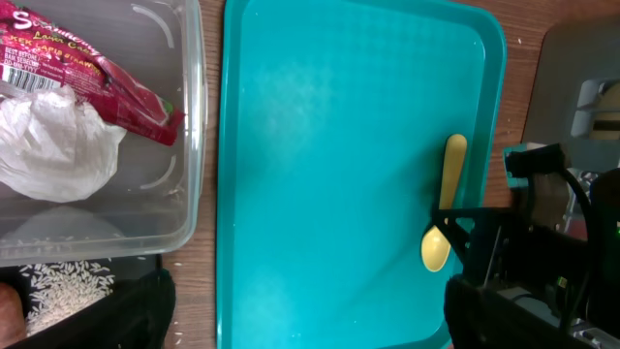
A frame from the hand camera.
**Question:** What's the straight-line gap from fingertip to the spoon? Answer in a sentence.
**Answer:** The gap is 319 millimetres.

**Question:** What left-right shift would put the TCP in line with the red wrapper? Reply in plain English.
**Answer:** 187 millimetres to the left to line up with the red wrapper.

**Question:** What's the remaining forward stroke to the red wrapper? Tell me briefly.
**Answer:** The red wrapper: 167 millimetres.

